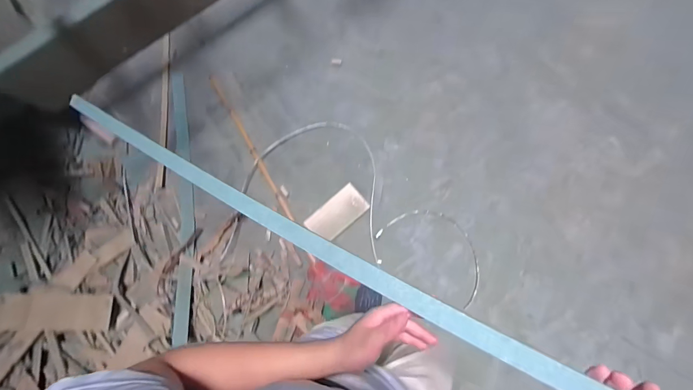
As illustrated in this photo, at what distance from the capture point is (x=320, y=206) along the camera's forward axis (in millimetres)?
1438

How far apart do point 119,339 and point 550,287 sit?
178.6cm

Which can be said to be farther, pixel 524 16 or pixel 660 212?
pixel 524 16

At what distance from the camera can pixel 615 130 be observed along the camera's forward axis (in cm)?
140.7

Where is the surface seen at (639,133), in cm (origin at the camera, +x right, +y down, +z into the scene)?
(126.6, -26.5, 138.0)

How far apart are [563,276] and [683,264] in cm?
42.1

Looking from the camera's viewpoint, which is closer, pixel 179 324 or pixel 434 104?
pixel 179 324

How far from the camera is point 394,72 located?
148.7 cm

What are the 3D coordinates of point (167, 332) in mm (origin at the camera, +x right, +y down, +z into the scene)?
(-723, 556, 1291)

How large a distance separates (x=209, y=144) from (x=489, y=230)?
1293 millimetres

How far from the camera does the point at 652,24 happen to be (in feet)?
4.827

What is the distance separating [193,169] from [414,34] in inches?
52.15

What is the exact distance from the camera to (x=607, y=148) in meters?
1.365

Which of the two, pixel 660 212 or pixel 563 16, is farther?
pixel 563 16

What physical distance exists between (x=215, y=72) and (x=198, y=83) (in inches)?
4.45

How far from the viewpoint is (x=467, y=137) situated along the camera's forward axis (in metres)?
1.414

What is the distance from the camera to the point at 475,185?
1.388m

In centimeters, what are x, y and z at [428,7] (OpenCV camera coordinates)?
(39.1, -89.2, 152.1)

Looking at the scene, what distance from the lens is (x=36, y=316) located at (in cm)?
130.9

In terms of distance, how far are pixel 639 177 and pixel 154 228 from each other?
2.072m

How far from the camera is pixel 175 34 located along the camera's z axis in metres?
1.515
